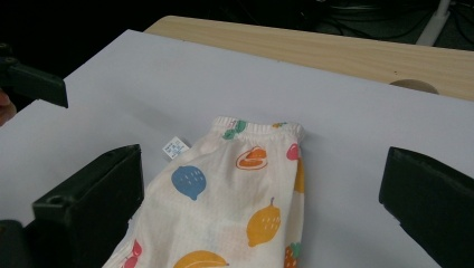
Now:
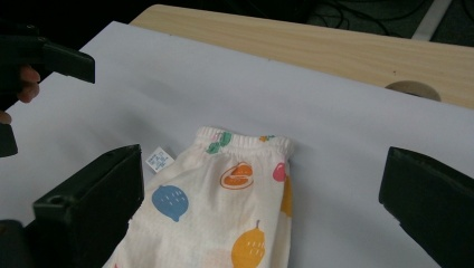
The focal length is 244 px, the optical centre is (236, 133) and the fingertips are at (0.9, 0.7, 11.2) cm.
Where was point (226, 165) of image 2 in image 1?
[241, 149]
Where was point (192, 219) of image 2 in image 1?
[209, 198]
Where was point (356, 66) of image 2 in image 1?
[359, 67]
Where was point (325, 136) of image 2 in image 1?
[333, 125]
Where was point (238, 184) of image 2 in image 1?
[253, 166]
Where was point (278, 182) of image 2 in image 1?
[292, 162]
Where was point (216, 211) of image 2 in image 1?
[232, 190]
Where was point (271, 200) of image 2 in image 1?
[284, 179]
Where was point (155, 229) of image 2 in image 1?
[174, 207]
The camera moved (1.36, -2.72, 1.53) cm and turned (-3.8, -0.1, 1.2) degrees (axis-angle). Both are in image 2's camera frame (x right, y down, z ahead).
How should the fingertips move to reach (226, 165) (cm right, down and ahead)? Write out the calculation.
Same point in image 1: (241, 149)
Lens distortion: small
Without the rotation = (241, 149) rotated by (3.8, 0.1, -1.2) degrees = (242, 133)
Shift in y = 133 - 165 = -32 px
Pixels from centre = 133 - 133 = 0 px
Depth = (focal length · move down - pixels from centre · move ahead) / shift = (244 · (-2.72) - 0 · 1.53) / (-32) = (-663.68 - 0) / (-32) = -663.68 / (-32) = 20.7 cm
Right of the camera = (x - centre x) · depth / focal length = (226 - 236) · 20.7 / 244 = -0.8 cm
Down from the camera = (y - centre y) · depth / focal length = (165 - 133) · 20.7 / 244 = 2.7 cm
From the fingertips = (right, down, depth) - fingertips = (-0.8, 2.7, 20.7) - (0.9, 0.7, 11.2) = (-1.7, 2.0, 9.5) cm
Is that point where the fingertips would close? no
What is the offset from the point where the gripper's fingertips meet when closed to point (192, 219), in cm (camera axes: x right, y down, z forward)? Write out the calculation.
Same point in image 1: (209, 198)
Lens distortion: small
Without the rotation = (209, 198) rotated by (3.8, 0.1, -1.2) degrees = (211, 181)
Shift in y = 181 - 219 = -38 px
Pixels from centre = 181 - 133 = 48 px
Depth = (focal length · move down - pixels from centre · move ahead) / shift = (244 · (-2.72) - 48 · 1.53) / (-38) = (-663.68 - 73.44) / (-38) = -737.12 / (-38) = 19.4 cm
Right of the camera = (x - centre x) · depth / focal length = (192 - 236) · 19.4 / 244 = -3.5 cm
Down from the camera = (y - centre y) · depth / focal length = (219 - 133) · 19.4 / 244 = 6.8 cm
From the fingertips = (right, down, depth) - fingertips = (-3.5, 6.8, 19.4) - (0.9, 0.7, 11.2) = (-4.4, 6.1, 8.2) cm
Is that point where the fingertips would close? no
